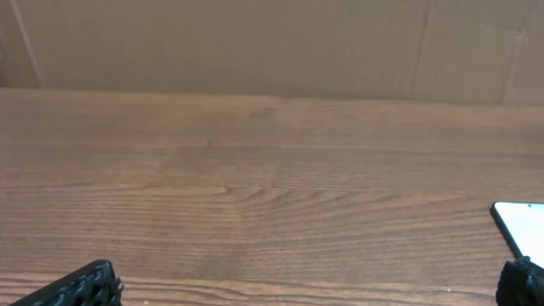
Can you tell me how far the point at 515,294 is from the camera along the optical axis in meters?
0.086

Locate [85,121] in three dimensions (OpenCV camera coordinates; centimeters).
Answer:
(-25.8, -4.4, 54.5)

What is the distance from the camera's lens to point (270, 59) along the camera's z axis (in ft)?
1.983

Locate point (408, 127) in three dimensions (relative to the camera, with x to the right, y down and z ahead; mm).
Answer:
(193, -36, 518)

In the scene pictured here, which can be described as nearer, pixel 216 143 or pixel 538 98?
pixel 216 143

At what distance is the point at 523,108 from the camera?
567 mm

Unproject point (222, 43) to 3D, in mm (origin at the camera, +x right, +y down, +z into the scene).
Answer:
(-77, -172, 601)

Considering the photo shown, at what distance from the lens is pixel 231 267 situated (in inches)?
12.42

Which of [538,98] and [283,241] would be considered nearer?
[283,241]

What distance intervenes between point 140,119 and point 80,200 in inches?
7.19

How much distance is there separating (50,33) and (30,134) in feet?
0.707

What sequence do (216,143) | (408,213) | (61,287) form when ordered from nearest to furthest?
(61,287) → (408,213) → (216,143)

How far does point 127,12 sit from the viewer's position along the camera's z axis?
0.600 meters

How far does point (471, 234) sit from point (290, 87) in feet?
1.231

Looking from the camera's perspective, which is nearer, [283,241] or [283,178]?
[283,241]

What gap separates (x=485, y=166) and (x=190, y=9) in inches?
18.47

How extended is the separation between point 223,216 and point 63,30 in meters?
0.473

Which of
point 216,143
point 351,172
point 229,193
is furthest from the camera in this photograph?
point 216,143

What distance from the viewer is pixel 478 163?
0.436 m

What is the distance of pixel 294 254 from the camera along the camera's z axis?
32.4cm

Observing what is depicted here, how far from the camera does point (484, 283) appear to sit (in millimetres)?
290

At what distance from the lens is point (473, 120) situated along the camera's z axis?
1.749 ft

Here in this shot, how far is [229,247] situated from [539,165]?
14.95 inches
